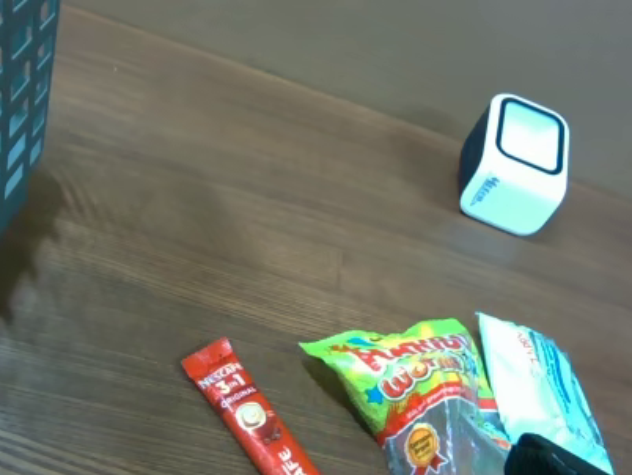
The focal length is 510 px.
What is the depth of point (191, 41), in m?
0.611
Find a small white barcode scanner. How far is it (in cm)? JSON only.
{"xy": [516, 150], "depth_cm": 49.6}
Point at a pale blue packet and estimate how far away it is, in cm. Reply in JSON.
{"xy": [544, 408], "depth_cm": 33.5}
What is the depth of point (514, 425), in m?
0.337
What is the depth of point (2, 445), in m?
0.260
